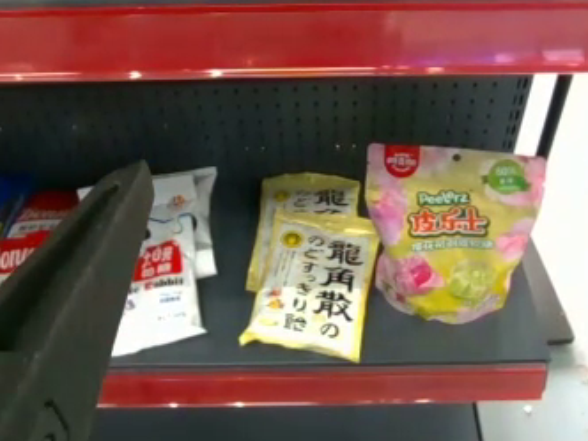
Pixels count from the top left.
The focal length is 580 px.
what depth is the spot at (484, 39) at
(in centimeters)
36.4 centimeters

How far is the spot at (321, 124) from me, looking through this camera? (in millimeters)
790 millimeters

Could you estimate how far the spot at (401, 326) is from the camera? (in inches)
26.7 inches

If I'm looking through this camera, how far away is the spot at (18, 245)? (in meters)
0.742 meters

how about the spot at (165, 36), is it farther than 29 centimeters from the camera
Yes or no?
yes

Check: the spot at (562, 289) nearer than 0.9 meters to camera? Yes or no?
no

